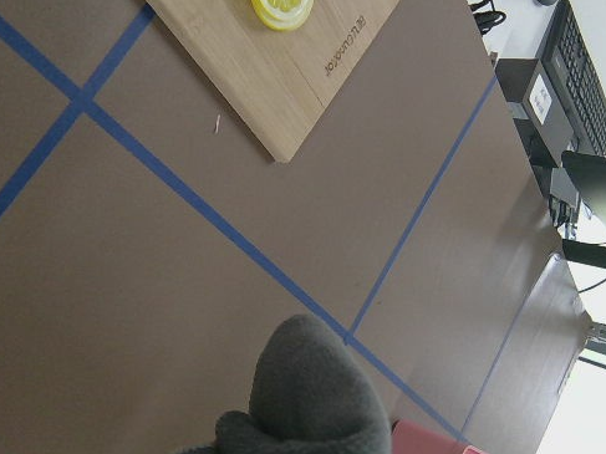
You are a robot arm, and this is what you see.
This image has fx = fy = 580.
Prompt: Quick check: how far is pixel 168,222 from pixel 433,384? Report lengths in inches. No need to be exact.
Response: 21 in

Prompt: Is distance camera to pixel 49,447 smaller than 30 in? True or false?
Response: True

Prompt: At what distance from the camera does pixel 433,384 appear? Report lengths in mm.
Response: 818 mm

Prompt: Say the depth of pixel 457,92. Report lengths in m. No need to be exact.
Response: 0.70 m

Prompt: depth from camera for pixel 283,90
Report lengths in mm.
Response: 487 mm

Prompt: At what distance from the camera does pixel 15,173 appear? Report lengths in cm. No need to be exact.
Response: 36 cm

